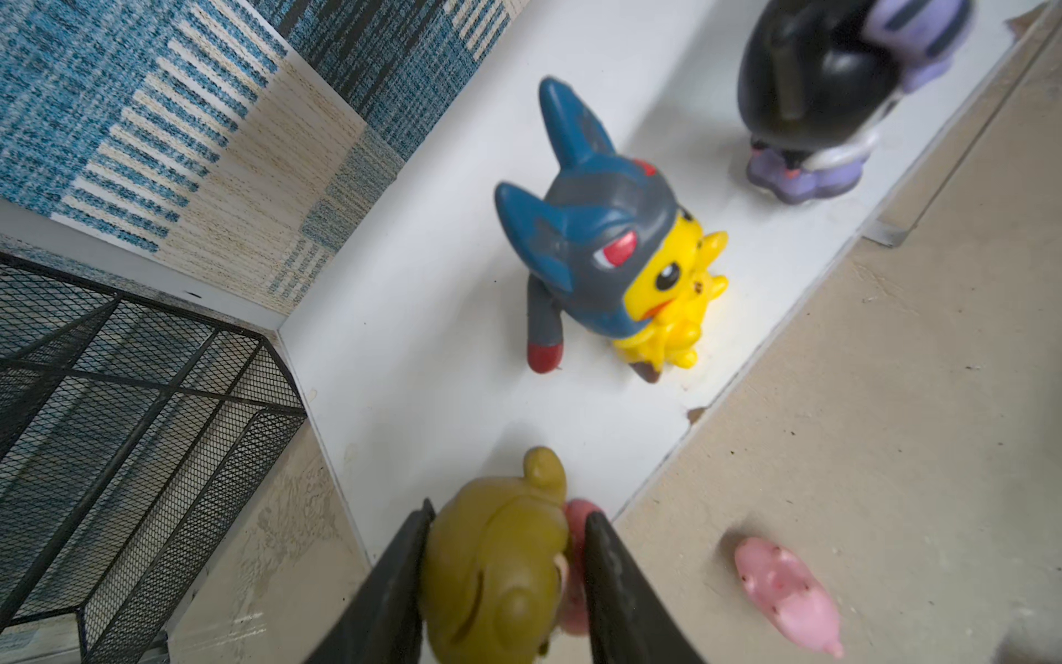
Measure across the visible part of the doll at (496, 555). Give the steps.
True span ≈ 3.0 cm
Edges: (423, 555), (567, 555)
Span in pixels = 567 - 423 = 144 px
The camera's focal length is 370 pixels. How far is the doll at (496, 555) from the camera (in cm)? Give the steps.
Depth = focal length * true span / span in pixels = 370 * 3.0 / 144 = 7.7 cm
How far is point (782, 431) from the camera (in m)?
0.225
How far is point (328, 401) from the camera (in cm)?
18.2
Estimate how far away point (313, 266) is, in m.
0.419
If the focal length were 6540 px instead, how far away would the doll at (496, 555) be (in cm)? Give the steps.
Depth = focal length * true span / span in pixels = 6540 * 3.0 / 144 = 136.2 cm
